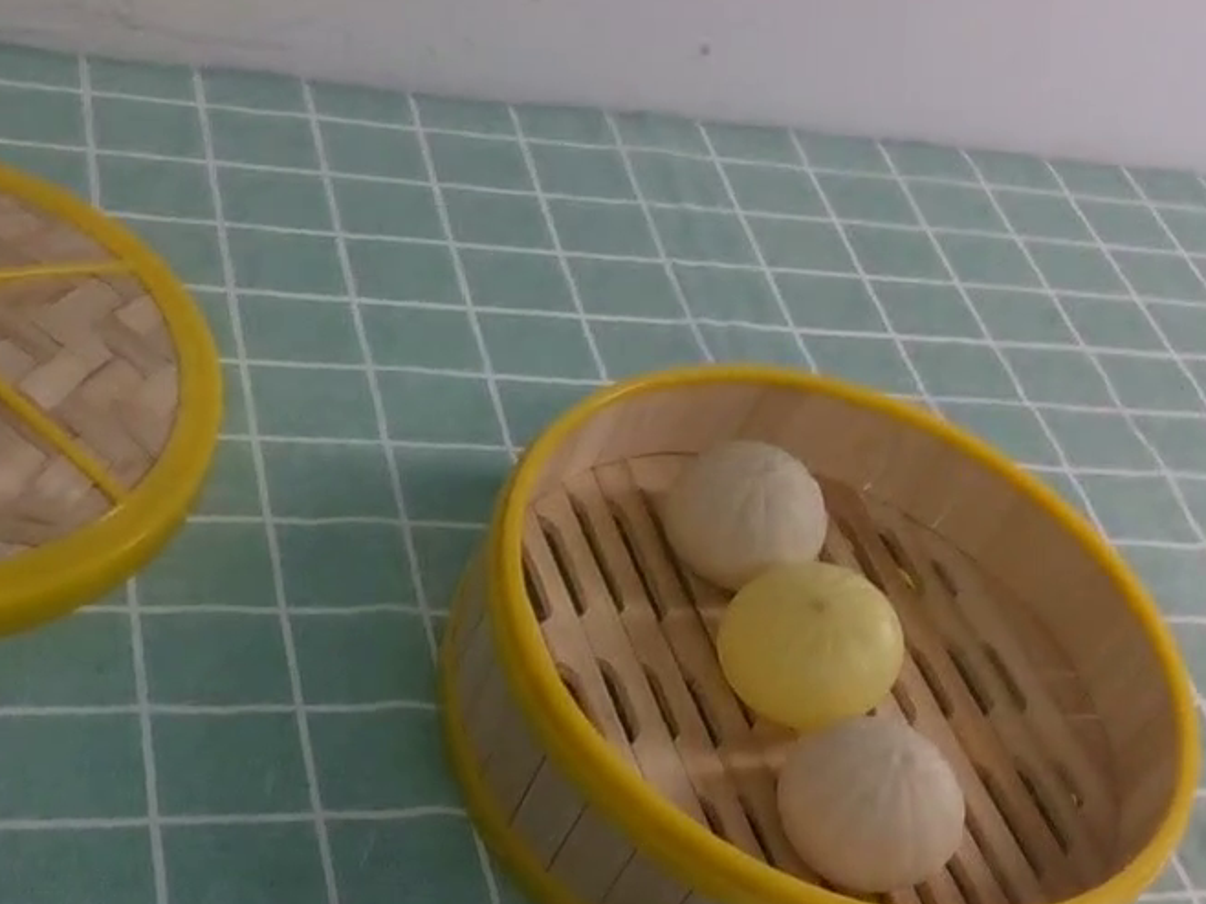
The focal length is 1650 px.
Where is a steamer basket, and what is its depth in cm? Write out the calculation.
Position in the image: (611, 752)
Edge pixels: (490, 532), (1133, 899)
Size in the image = √((1133 - 490)² + (899 - 532)²) = 740 px
Real size ≈ 20.0 cm
Distance from the camera = focal length · real size / size in the image = 1650 · 20.0 / 740 = 44.6 cm
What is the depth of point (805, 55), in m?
0.778
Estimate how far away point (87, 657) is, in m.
0.502
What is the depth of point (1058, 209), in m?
0.789
